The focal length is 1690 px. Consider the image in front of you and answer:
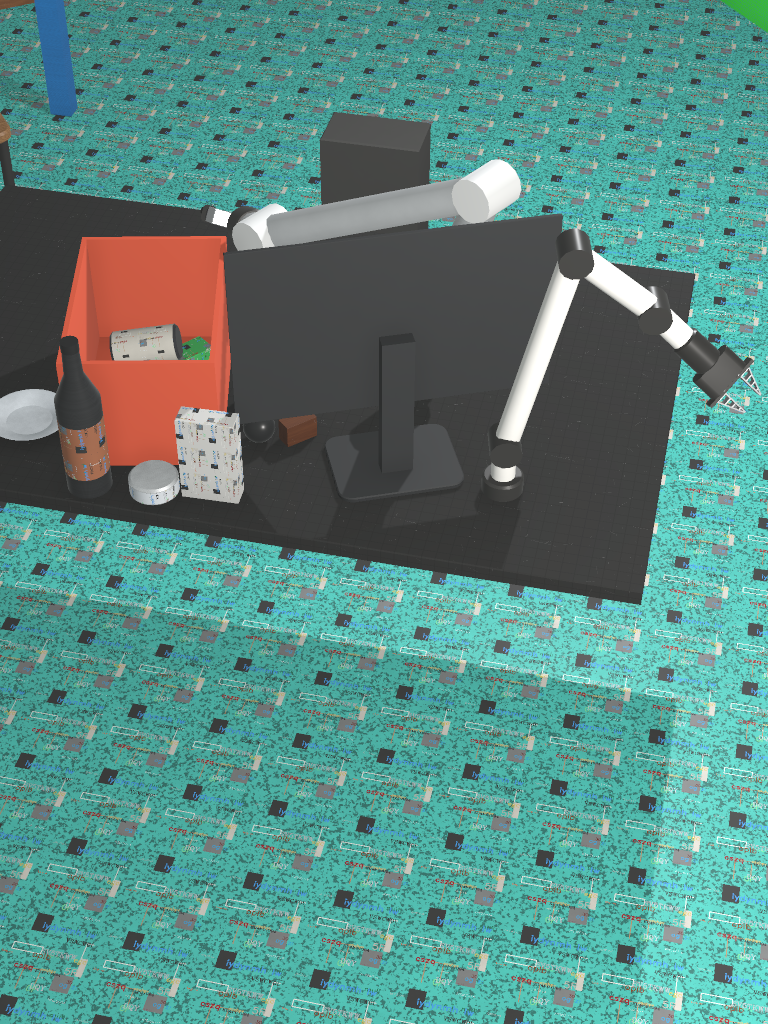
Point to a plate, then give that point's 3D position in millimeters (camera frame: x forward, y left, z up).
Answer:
(28,415), at (3020, 635, 172)

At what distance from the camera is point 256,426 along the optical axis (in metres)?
2.932

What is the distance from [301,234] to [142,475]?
1.705ft

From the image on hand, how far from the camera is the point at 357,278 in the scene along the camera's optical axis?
8.695 ft

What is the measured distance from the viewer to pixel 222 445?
9.088 feet

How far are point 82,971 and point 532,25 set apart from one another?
388.0 centimetres

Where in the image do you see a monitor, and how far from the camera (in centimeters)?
(386, 337), 273.2 centimeters

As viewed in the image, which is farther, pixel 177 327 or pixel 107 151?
pixel 107 151

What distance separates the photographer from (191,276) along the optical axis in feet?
10.200

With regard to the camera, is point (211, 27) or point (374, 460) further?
point (211, 27)

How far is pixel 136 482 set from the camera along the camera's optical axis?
9.313 feet

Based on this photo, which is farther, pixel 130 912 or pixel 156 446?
pixel 130 912

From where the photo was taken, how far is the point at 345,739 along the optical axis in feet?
11.308

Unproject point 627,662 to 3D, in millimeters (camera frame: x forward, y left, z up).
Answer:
(3607, -520, -321)

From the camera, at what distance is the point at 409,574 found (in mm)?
3805

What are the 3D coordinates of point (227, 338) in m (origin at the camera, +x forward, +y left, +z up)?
(3.069, 0.284, 0.315)

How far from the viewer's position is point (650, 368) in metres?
3.135

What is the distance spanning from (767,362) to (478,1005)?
6.762 ft

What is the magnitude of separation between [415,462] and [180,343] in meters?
0.506
